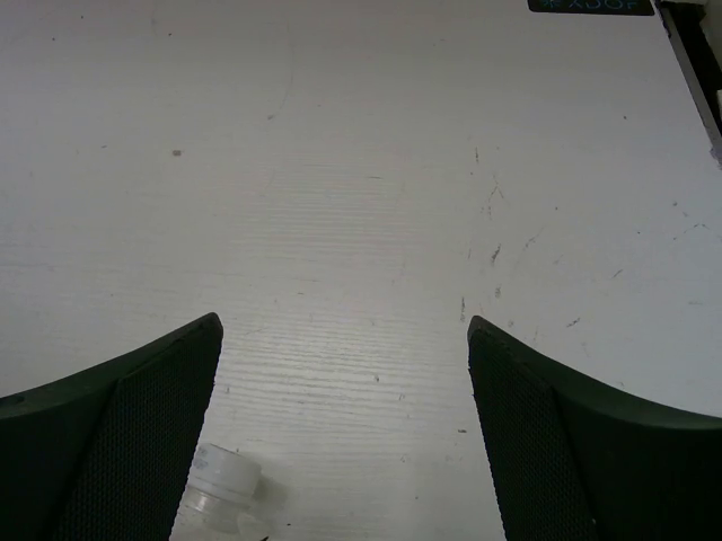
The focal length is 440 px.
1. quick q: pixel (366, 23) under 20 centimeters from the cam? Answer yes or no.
No
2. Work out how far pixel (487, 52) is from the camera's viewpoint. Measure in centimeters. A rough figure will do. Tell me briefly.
From the lens, pixel (487, 52) is about 36 centimeters away.
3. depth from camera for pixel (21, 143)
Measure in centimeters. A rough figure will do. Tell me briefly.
Relative to the camera, pixel (21, 143) sits at a depth of 32 centimeters.
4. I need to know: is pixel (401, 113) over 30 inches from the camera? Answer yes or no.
No
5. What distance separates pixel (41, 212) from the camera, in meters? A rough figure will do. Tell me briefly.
Pixel (41, 212) is at a depth of 0.29 meters.
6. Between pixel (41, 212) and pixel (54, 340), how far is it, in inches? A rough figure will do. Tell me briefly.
The Euclidean distance from pixel (54, 340) to pixel (41, 212) measures 4 inches.
